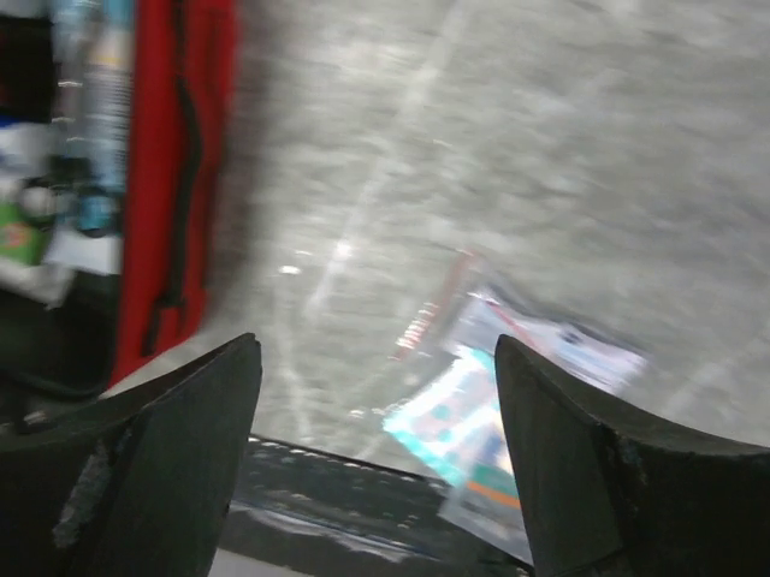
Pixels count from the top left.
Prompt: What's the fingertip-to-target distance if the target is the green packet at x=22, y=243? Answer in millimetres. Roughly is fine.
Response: 289 mm.

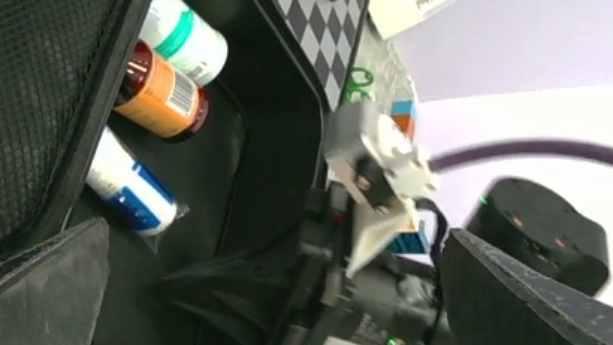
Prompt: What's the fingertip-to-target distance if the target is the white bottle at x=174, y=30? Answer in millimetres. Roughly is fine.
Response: 249 mm.

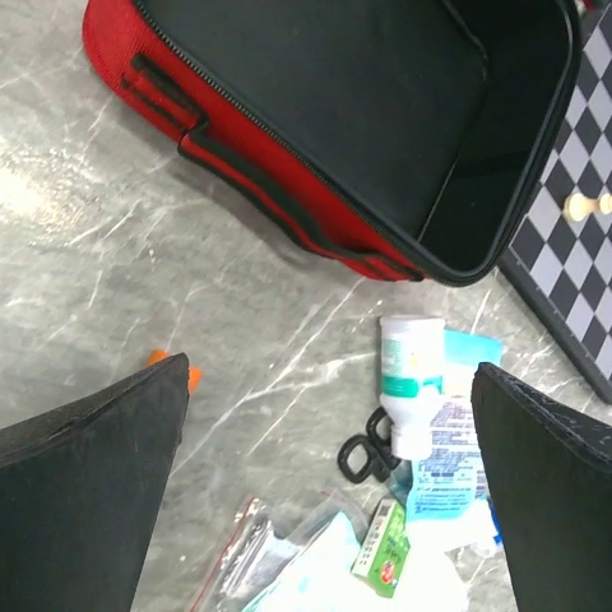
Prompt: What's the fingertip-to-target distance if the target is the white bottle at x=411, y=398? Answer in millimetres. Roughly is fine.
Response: 203 mm.

